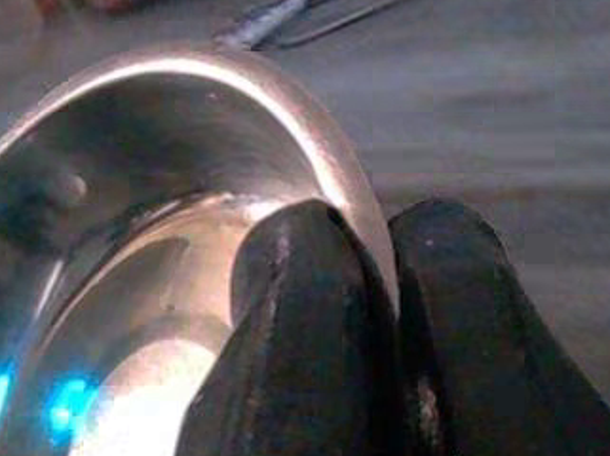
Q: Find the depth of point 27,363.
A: The camera is separated from point 27,363 by 17.1 cm.
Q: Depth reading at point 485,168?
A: The distance between the lens and point 485,168 is 25.8 cm.
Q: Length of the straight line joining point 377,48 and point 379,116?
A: Measured point to point, point 377,48 and point 379,116 are 7.7 cm apart.
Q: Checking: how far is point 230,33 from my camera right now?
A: In this image, the depth of point 230,33 is roughly 45.5 cm.
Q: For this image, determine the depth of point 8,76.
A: Point 8,76 has a depth from the camera of 51.3 cm.
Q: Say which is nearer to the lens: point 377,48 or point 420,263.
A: Comparing how far point 377,48 and point 420,263 are from the camera, the nearer is point 420,263.
